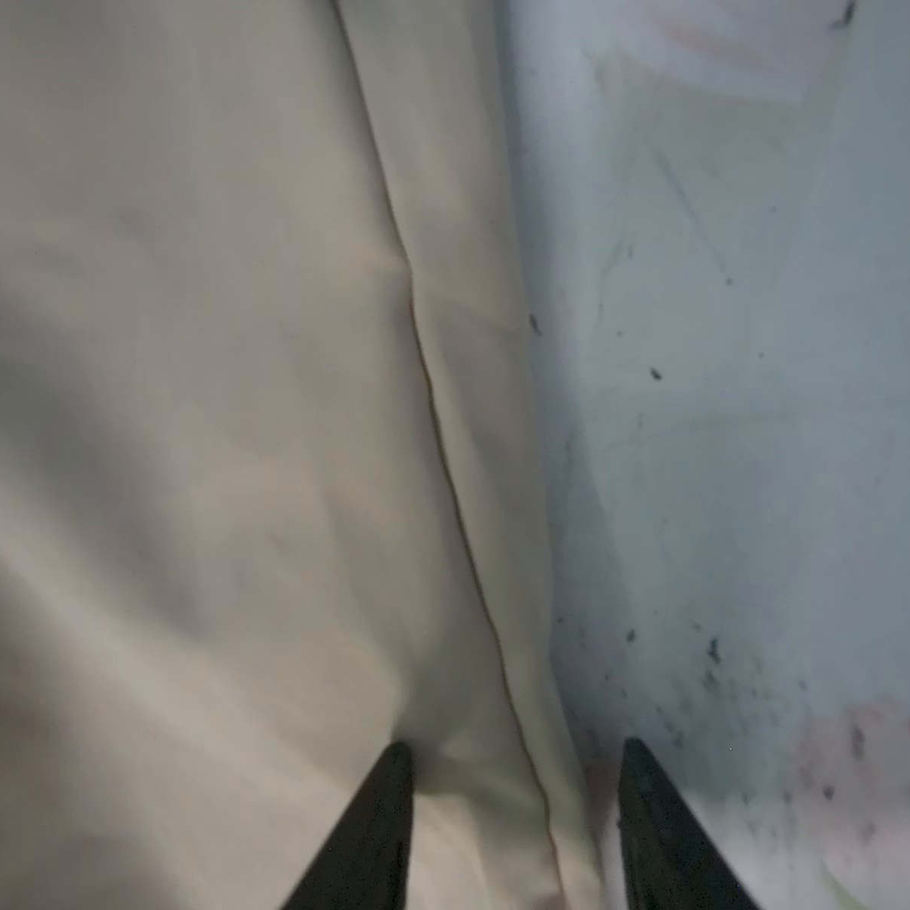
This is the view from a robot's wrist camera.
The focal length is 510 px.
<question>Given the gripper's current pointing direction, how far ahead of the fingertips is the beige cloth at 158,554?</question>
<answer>1.4 cm</answer>
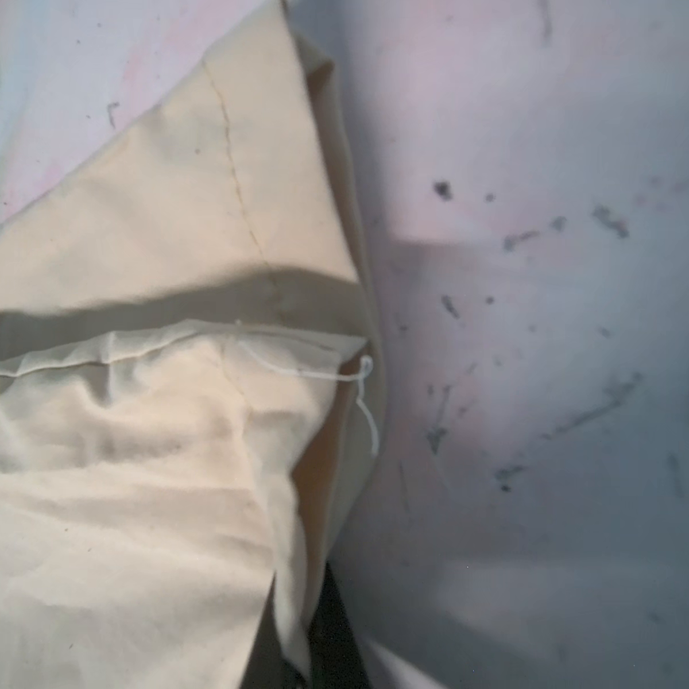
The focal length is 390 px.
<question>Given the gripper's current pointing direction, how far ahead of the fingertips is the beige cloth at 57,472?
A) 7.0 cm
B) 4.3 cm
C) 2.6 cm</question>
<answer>C</answer>
